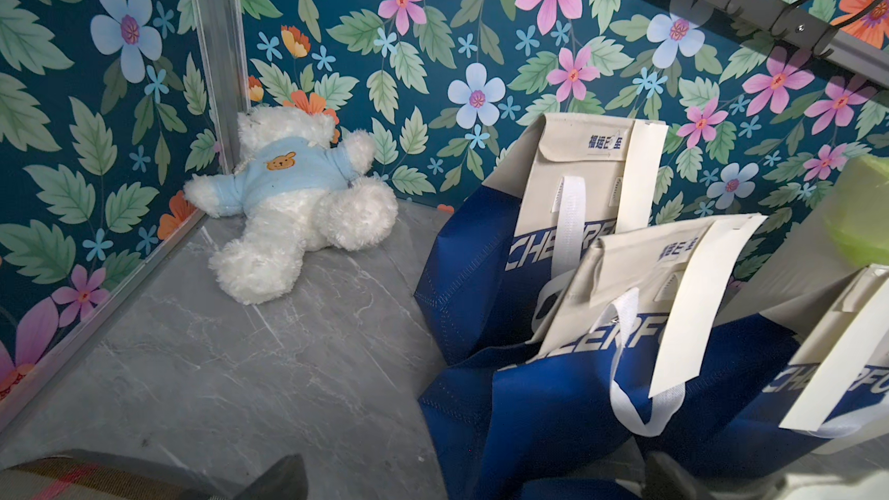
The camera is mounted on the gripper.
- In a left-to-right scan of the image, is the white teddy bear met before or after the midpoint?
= before
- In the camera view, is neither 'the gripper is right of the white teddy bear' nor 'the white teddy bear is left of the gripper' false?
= yes
